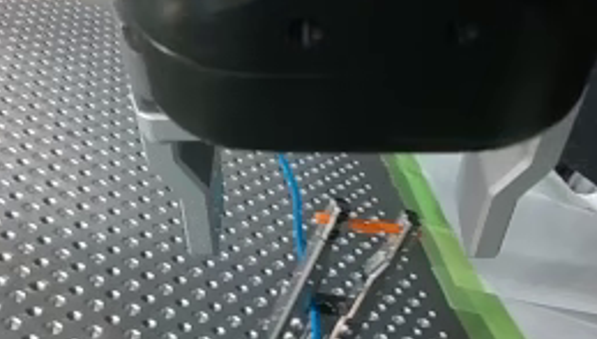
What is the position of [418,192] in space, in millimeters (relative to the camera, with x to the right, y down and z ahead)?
(110, 21, 643)

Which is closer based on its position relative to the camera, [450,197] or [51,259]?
[51,259]

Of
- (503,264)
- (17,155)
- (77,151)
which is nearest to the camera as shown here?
(17,155)

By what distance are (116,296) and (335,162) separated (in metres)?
0.287

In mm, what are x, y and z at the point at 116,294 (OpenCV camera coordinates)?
(-104, 71, 396)

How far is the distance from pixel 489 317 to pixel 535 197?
1.041 feet

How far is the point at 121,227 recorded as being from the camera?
0.446 metres

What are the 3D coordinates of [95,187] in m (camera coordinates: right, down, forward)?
(-0.138, 0.013, 0.474)

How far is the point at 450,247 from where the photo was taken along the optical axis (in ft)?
1.897

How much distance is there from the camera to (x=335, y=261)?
50.0cm

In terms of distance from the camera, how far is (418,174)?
0.680 meters

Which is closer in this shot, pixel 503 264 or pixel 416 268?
pixel 416 268

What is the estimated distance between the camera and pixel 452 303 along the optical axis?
50.7 cm

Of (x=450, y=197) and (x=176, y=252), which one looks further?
(x=450, y=197)

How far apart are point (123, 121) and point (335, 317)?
1.197 feet

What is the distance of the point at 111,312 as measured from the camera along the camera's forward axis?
38.0 cm

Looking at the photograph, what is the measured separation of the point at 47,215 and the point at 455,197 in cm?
38.3

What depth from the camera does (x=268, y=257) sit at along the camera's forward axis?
474mm

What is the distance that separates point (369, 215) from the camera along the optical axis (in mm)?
575

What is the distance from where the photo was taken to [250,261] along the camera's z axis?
0.469m

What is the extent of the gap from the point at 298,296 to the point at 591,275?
48.7 centimetres

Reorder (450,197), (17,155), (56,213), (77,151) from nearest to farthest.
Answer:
(56,213) < (17,155) < (77,151) < (450,197)

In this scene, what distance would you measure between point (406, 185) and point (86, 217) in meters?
0.312
